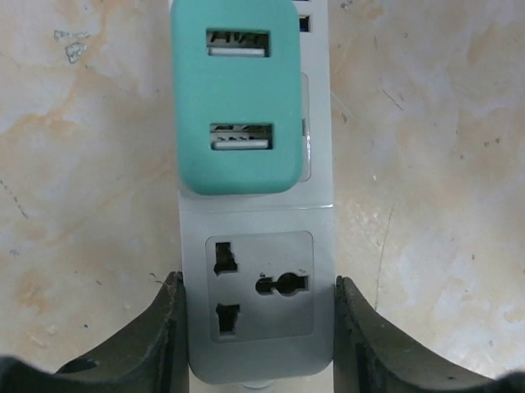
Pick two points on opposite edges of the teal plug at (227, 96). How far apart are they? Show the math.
Real size ≈ 2.4 cm
Endpoints: (175, 98), (300, 94)
Size in the image = √((300 - 175)² + (98 - 94)²) = 125 px
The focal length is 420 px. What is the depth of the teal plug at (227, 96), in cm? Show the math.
Distance from the camera = focal length × real size / size in the image = 420 × 2.4 / 125 = 8.1 cm
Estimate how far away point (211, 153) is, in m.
0.08
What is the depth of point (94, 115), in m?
0.15
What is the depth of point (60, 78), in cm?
14.4
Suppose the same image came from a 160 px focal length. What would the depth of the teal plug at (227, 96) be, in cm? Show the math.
Distance from the camera = focal length × real size / size in the image = 160 × 2.4 / 125 = 3.1 cm
